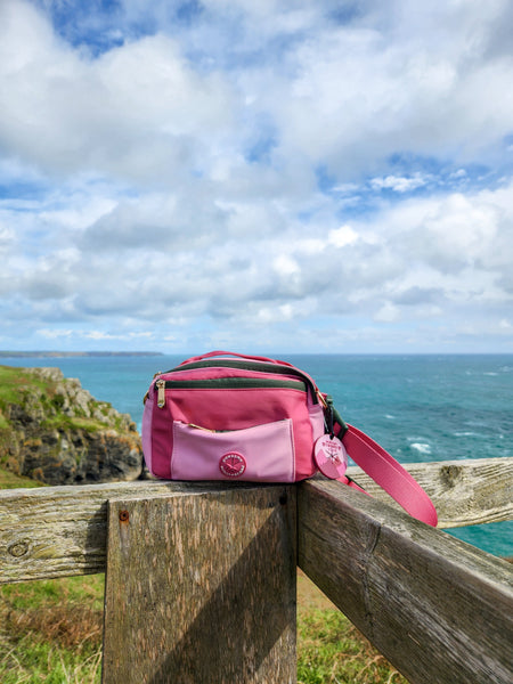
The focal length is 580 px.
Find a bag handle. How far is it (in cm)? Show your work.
Position in the image: (235, 355)
Endpoints: (182, 361), (293, 366)
Apparent size = sqrt((293 - 182)^2 + (366 - 361)^2) = 111 px
Actual size ≈ 15.8 cm
Depth = focal length * actual size / apparent size = 580 * 15.8 / 111 = 82.6 cm
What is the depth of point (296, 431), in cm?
70.0
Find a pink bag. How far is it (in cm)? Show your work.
Position in the image: (259, 429)
Endpoints: (145, 397), (432, 504)
Apparent size = sqrt((432 - 145)^2 + (504 - 397)^2) = 306 px
Actual size ≈ 37.1 cm
Depth = focal length * actual size / apparent size = 580 * 37.1 / 306 = 70.3 cm
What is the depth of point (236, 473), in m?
0.678
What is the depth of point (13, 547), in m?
0.633
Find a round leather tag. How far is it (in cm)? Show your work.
Position in the image: (331, 456)
Endpoints: (323, 434), (338, 477)
Apparent size = sqrt((338 - 323)^2 + (477 - 434)^2) = 46 px
Actual size ≈ 5.5 cm
Depth = focal length * actual size / apparent size = 580 * 5.5 / 46 = 69.3 cm
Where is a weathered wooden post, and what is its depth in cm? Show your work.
Position in the image: (201, 588)
Endpoints: (119, 682), (290, 488)
Apparent size = sqrt((290 - 119)^2 + (682 - 488)^2) = 259 px
Actual size ≈ 29.2 cm
Depth = focal length * actual size / apparent size = 580 * 29.2 / 259 = 65.4 cm
